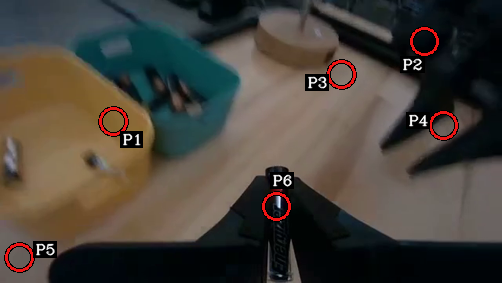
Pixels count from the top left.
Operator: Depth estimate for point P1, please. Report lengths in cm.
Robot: About 22 centimetres
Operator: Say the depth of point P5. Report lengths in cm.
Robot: About 17 centimetres
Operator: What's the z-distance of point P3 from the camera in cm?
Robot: About 41 centimetres
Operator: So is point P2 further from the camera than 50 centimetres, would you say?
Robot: Nope
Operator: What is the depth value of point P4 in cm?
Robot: About 36 centimetres
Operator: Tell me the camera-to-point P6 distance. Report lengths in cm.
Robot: About 9 centimetres
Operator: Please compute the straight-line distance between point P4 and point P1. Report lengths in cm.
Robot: About 42 centimetres
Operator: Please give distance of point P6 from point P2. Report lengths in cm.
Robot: About 22 centimetres
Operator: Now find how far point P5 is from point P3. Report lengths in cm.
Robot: About 43 centimetres
